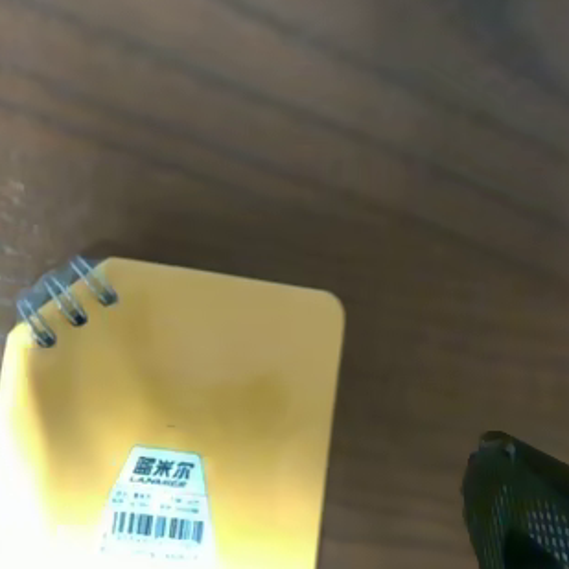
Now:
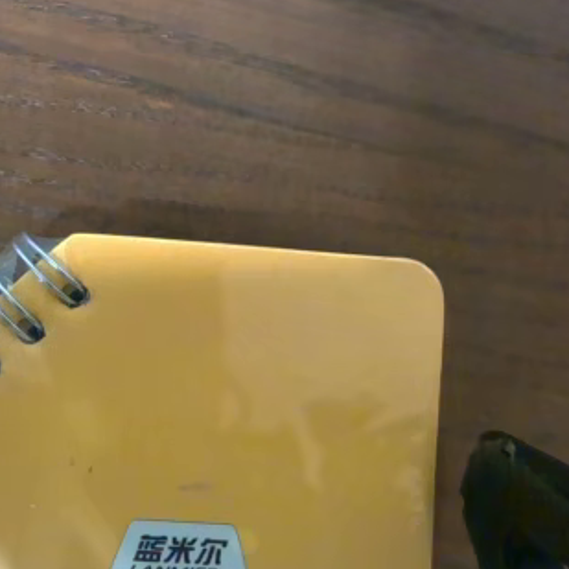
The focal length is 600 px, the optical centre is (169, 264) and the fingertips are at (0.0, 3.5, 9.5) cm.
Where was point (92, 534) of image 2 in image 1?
[106, 454]
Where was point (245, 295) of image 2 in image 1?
[218, 306]
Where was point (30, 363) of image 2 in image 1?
[76, 339]
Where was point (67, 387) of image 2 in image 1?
[98, 356]
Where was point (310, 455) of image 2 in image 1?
[252, 412]
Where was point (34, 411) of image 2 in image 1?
[76, 370]
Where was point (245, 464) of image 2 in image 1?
[210, 415]
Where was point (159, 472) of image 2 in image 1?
[154, 416]
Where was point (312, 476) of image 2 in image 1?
[252, 426]
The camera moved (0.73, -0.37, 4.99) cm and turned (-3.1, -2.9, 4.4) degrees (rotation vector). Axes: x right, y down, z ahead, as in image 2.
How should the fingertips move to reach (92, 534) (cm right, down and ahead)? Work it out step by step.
Match in image 1: (106, 454)
Lens distortion: small
Corrected for the turn = (106, 454) rotated by (3.1, 2.9, -4.4) degrees = (151, 421)
Shift in y = 421 - 534 = -113 px
Pixels from centre = 421 - 264 = 157 px
Depth = (focal length × move down - pixels from centre × move ahead) / shift = (600 × (-0.37) - 157 × 4.99) / (-113) = (-222 - 783.43) / (-113) = -1005.43 / (-113) = 8.9 cm
Right of the camera = (x - centre x) × depth / focal length = (92 - 169) × 8.9 / 600 = -1.1 cm
Down from the camera = (y - centre y) × depth / focal length = (534 - 264) × 8.9 / 600 = 4.0 cm
Offset = (right, down, depth) - fingertips = (-1.1, 4.0, 8.9) - (0.0, 3.5, 9.5) = (-1.1, 0.5, -0.6) cm
Between the fingers? yes
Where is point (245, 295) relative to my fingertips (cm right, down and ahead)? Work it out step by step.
Match in image 1: (218, 306)
Lens distortion: small
Corrected for the turn = (218, 306) rotated by (3.1, 2.9, -4.4) degrees = (250, 269)
Shift in y = 269 - 295 = -26 px
Pixels from centre = 269 - 264 = 5 px
Depth = (focal length × move down - pixels from centre × move ahead) / shift = (600 × (-0.37) - 5 × 4.99) / (-26) = (-222 - 24.95) / (-26) = -246.95 / (-26) = 9.5 cm
Right of the camera = (x - centre x) × depth / focal length = (245 - 169) × 9.5 / 600 = 1.2 cm
Down from the camera = (y - centre y) × depth / focal length = (295 - 264) × 9.5 / 600 = 0.5 cm
Offset = (right, down, depth) - fingertips = (1.2, 0.5, 9.5) - (0.0, 3.5, 9.5) = (1.2, -3.0, 0.0) cm
Between the fingers? no
